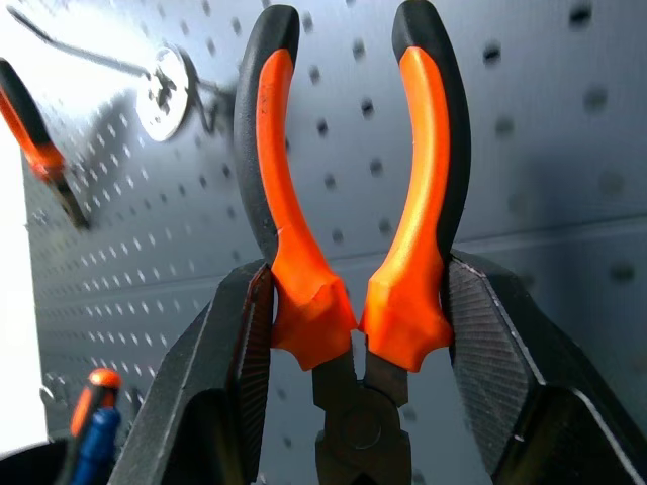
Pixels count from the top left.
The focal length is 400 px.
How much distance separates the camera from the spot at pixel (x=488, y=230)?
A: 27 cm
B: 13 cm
B

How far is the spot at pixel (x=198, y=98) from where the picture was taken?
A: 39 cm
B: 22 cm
B

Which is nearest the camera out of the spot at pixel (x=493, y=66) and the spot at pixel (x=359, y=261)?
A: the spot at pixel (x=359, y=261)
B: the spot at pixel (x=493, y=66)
B

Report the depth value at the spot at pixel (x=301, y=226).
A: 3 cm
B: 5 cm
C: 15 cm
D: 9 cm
D

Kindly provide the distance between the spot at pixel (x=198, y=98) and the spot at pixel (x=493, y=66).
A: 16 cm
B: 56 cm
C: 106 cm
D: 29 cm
A

